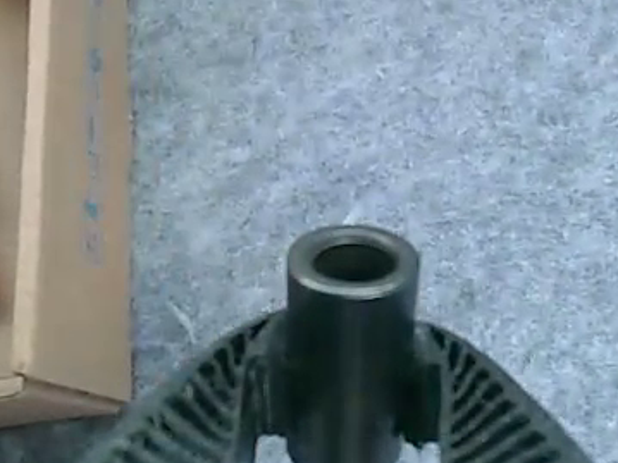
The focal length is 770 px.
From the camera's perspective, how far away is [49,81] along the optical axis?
7.59 inches

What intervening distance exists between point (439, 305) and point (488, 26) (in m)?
0.090

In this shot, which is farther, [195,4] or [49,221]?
[195,4]

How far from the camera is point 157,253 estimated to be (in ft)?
0.754

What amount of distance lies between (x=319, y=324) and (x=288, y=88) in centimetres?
14.4

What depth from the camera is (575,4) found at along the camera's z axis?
232 millimetres

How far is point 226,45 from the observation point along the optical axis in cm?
24.9

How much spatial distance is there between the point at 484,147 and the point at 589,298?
2.08 inches

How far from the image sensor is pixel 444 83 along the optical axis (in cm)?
23.1

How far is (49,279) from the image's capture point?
18.0 cm

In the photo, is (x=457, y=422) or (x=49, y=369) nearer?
(x=457, y=422)

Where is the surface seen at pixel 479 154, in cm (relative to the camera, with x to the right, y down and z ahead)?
(5.0, -2.3, 22.2)

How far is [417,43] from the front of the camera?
0.779 feet

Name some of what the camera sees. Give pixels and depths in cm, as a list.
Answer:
- sleeve (350, 326): 10.7 cm

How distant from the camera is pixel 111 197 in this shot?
0.720ft

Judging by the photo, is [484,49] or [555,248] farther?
[484,49]

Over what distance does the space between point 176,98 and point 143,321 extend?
70 mm

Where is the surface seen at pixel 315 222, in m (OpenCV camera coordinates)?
(0.002, -0.002, 0.224)
